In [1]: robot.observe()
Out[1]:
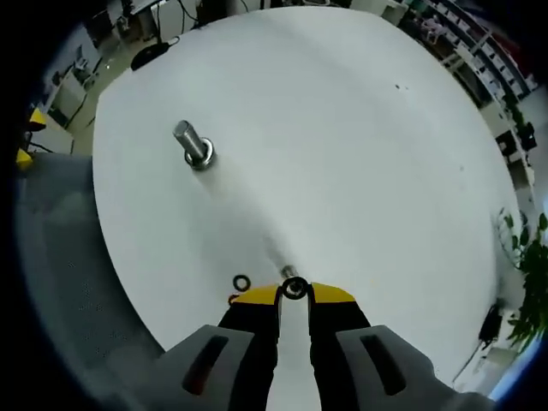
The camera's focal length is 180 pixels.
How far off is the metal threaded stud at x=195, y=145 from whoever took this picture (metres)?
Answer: 0.158 m
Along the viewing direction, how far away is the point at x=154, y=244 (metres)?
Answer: 0.171 m
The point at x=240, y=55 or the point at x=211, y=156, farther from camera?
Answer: The point at x=240, y=55
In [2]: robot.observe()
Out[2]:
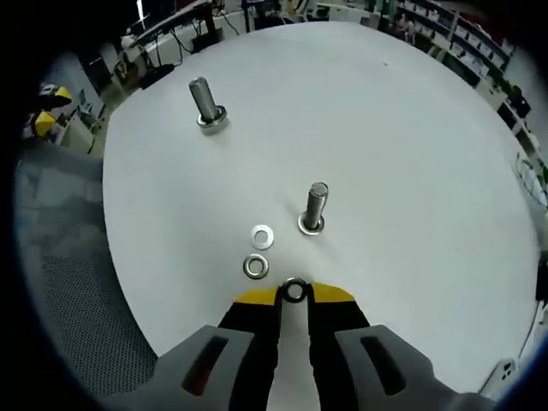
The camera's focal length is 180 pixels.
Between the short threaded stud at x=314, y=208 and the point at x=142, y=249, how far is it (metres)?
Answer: 0.173 m
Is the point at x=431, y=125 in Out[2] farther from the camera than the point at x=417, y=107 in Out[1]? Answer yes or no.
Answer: No
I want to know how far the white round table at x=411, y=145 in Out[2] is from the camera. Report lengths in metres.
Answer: 0.175 m
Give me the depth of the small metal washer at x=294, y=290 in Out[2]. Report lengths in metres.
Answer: 0.123 m
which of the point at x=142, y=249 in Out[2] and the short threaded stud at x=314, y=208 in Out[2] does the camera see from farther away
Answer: The point at x=142, y=249 in Out[2]
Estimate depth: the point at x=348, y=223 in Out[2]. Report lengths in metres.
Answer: 0.142 m
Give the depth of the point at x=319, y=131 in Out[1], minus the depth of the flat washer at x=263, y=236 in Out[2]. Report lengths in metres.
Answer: 0.080 m
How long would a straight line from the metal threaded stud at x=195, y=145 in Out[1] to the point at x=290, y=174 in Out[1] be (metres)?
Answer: 0.109 m
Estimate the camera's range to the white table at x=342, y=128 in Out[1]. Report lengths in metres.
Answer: 0.225 m
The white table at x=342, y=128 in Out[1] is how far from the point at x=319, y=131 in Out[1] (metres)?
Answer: 0.035 m
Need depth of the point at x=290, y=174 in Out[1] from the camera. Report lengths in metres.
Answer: 0.204 m
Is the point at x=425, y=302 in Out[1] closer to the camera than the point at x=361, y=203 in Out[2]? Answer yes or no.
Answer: No
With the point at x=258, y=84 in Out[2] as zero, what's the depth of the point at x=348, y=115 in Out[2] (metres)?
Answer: -0.035 m
